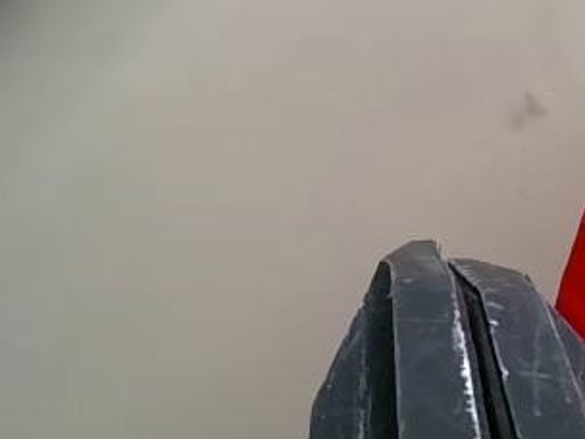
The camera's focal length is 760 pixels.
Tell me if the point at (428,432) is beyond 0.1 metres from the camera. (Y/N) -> N
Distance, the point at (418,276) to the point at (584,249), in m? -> approx. 0.030 metres
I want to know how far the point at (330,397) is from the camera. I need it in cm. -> approx. 6.8 centimetres
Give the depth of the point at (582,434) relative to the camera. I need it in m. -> approx. 0.060 metres
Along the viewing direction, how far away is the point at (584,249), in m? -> approx. 0.097 metres
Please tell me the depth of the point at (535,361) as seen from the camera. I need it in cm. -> approx. 6.7 centimetres
